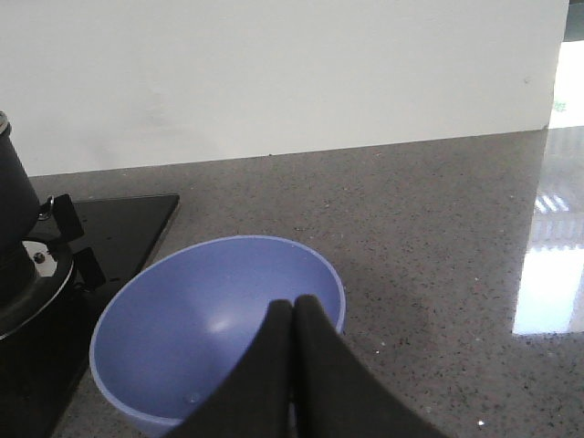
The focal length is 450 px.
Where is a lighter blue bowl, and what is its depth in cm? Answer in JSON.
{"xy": [179, 326], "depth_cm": 32.2}
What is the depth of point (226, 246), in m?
0.332
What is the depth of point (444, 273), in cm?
37.9
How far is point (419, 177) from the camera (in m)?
0.523
